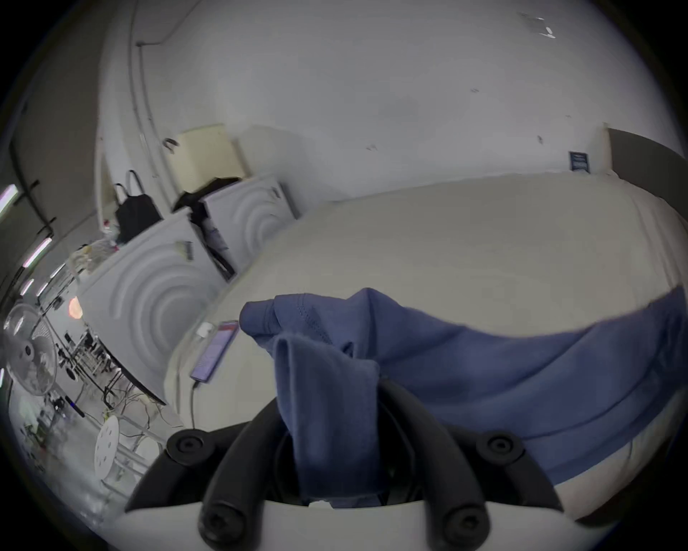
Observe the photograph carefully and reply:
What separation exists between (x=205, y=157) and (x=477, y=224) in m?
1.36

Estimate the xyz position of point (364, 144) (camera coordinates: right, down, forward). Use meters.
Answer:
(0.111, -0.731, 0.969)

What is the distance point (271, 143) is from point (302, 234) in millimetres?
862

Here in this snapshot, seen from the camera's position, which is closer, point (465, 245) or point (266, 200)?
point (465, 245)

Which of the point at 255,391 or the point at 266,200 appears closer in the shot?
the point at 255,391

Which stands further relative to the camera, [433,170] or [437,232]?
[433,170]

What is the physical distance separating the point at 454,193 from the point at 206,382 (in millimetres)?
913

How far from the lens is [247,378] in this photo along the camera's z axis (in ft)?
0.96

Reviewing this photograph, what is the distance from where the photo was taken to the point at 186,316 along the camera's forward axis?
0.61 m

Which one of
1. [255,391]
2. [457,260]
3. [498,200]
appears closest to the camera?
[255,391]

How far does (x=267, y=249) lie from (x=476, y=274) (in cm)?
74.2

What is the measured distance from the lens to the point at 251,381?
284mm

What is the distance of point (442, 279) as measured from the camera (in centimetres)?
31.0

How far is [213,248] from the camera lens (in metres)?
0.83

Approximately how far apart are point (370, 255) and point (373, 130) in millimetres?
868

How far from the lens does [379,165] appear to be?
40.03 inches

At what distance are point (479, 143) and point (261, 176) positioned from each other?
1.20m

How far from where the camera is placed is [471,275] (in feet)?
0.95

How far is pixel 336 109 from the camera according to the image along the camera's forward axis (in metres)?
0.88

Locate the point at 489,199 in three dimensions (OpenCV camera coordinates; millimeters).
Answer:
(453, -239, 500)

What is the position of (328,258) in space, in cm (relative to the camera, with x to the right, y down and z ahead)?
(-4.1, -4.7, 52.4)

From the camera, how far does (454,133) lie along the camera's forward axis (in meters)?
0.77

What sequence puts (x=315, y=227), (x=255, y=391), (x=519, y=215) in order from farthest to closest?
(x=315, y=227) → (x=519, y=215) → (x=255, y=391)
